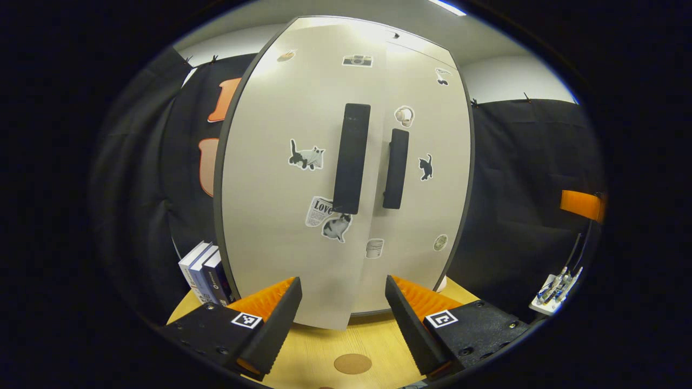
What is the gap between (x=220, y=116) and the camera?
1.813 ft

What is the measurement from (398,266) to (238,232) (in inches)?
12.57

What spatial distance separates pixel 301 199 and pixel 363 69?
294 millimetres

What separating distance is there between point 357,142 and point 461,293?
784 mm

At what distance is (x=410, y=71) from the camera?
259 millimetres

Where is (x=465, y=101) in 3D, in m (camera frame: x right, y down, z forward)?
(0.300, -0.269, 0.293)

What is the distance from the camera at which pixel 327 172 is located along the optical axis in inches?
10.37

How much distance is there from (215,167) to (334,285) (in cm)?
33.6

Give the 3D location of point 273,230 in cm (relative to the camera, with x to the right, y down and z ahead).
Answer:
(-12.0, 6.6, 26.6)

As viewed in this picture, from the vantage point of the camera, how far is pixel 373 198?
282 mm

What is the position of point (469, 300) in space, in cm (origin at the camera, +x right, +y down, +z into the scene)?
(49.0, 47.0, 42.4)

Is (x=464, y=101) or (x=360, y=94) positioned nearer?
(x=360, y=94)

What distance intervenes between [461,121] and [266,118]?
40.5 cm

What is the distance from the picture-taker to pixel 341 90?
24.4 centimetres

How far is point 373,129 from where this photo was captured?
0.264 metres

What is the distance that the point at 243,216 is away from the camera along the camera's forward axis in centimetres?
25.7

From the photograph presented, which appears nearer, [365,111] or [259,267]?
[365,111]

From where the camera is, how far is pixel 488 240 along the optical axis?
760 millimetres

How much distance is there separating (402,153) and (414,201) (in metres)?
0.105

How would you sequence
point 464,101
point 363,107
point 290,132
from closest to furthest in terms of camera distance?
point 363,107
point 290,132
point 464,101

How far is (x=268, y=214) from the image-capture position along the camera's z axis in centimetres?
26.1

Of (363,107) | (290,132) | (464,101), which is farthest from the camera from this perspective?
(464,101)

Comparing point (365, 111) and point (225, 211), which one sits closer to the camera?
point (365, 111)
